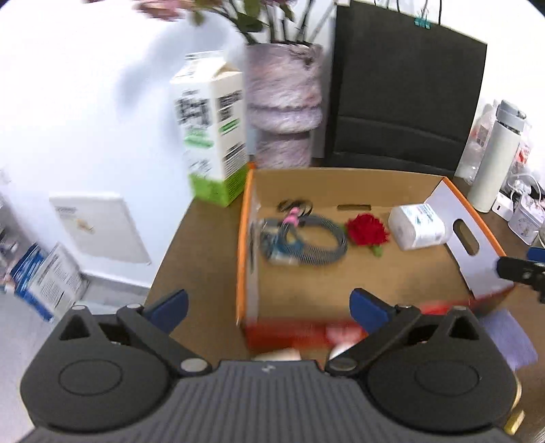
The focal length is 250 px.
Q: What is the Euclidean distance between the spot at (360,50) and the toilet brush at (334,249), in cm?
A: I don't see the toilet brush anywhere in the frame.
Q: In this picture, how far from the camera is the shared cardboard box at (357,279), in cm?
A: 28.7 centimeters.
